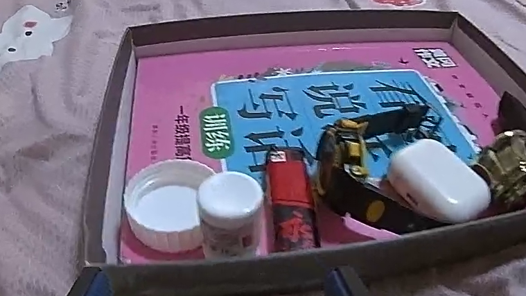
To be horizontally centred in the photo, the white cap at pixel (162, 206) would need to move right.
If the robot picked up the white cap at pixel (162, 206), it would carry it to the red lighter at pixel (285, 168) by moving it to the right in the frame.
